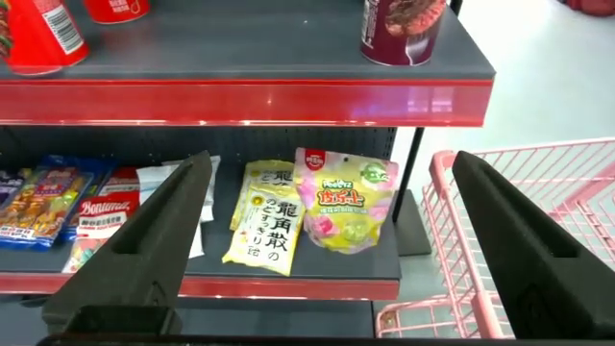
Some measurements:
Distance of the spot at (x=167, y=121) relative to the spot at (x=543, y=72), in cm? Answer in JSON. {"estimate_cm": 272.8}
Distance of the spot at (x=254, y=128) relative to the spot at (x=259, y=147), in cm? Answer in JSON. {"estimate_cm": 5.0}
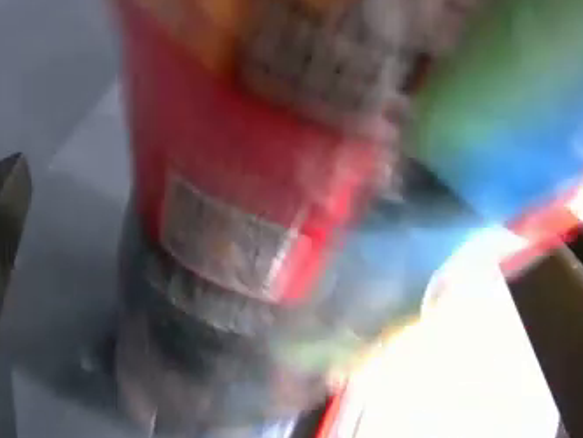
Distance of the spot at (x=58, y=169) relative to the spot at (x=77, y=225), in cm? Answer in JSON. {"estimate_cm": 2.9}
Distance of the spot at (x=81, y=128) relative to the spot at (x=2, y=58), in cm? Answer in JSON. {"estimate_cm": 5.8}
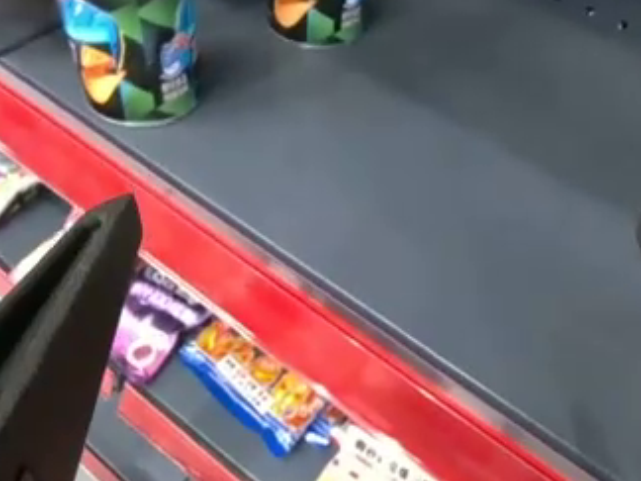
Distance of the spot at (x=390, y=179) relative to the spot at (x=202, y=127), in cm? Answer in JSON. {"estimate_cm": 10.8}
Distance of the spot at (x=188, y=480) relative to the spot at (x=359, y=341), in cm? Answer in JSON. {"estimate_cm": 84.7}
